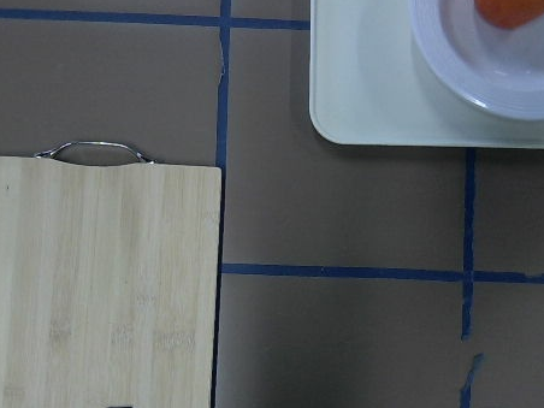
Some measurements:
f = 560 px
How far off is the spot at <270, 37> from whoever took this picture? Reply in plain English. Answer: It's about 551 millimeters away.
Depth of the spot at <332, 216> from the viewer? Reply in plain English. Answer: It's roughly 536 millimeters from the lens.
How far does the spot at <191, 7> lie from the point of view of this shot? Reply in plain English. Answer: Its depth is about 550 millimeters.
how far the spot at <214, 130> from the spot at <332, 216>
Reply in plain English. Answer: Somewhere around 140 millimeters.
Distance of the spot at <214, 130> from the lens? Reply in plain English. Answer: It's 539 millimeters away.
